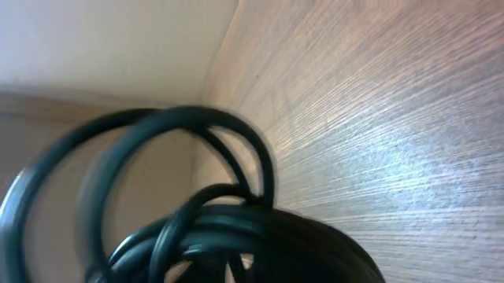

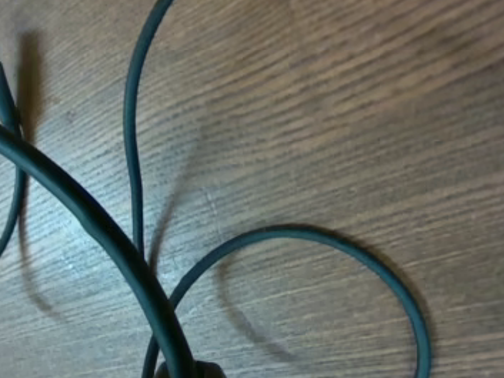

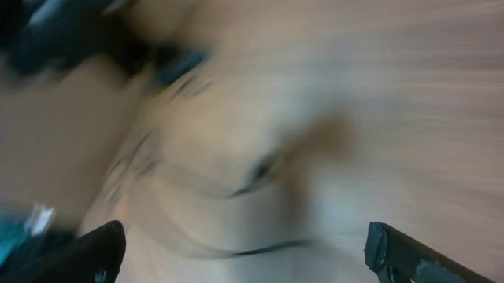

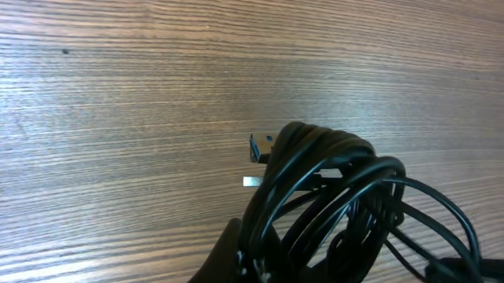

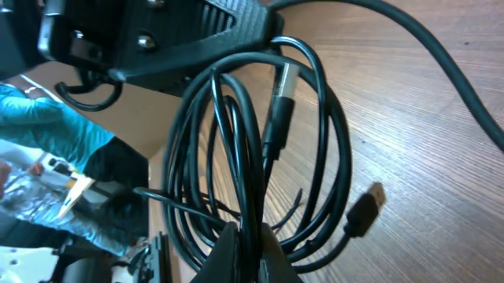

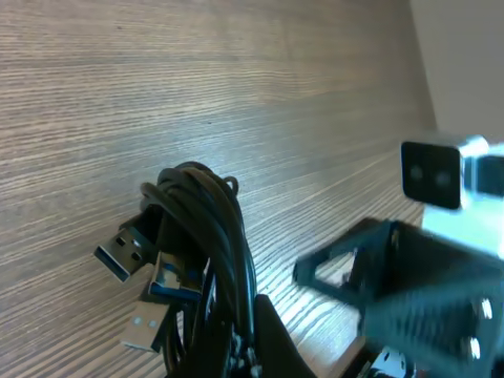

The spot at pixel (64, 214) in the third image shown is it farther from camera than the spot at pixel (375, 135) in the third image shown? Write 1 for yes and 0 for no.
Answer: 1
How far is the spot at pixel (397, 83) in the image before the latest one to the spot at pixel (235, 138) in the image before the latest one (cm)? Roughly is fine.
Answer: About 31 cm
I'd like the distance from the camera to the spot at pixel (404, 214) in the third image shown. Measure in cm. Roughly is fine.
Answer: About 20 cm
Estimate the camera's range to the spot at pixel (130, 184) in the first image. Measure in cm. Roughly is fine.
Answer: About 83 cm
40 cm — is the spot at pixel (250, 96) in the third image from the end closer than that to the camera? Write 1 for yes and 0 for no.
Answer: 1
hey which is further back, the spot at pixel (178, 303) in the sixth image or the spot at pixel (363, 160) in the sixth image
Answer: The spot at pixel (363, 160) in the sixth image
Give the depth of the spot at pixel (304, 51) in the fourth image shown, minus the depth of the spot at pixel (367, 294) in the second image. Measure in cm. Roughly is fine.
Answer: 5 cm
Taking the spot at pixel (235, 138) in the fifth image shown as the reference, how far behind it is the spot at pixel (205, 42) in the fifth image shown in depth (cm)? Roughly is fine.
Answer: About 3 cm
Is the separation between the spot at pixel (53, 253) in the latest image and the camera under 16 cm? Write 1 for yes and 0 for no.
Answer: 0
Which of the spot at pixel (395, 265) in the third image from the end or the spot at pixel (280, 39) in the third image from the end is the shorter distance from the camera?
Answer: The spot at pixel (280, 39) in the third image from the end
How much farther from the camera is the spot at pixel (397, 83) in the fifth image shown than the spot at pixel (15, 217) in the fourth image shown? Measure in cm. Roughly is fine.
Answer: 17 cm
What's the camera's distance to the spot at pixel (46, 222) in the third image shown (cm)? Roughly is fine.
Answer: About 73 cm
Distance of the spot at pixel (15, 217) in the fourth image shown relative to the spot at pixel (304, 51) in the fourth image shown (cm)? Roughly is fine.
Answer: About 22 cm
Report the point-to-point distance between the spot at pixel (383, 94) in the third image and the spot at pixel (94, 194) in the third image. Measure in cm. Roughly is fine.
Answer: About 84 cm
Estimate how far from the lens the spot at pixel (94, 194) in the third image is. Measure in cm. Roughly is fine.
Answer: About 78 cm
